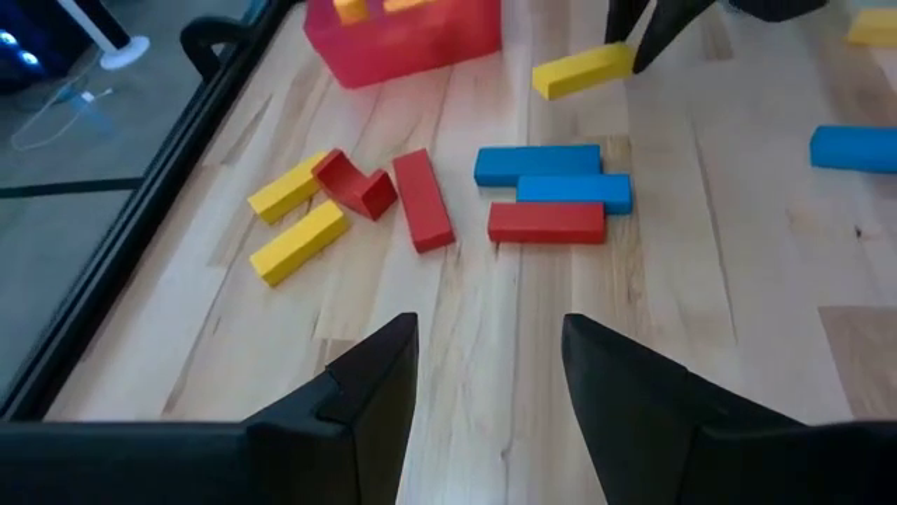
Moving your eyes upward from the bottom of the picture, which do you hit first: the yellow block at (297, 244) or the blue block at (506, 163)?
the yellow block

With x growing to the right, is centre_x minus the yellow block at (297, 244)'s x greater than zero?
yes

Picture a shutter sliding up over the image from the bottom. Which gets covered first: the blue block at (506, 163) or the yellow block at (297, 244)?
the yellow block

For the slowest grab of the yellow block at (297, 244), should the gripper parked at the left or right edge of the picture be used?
right

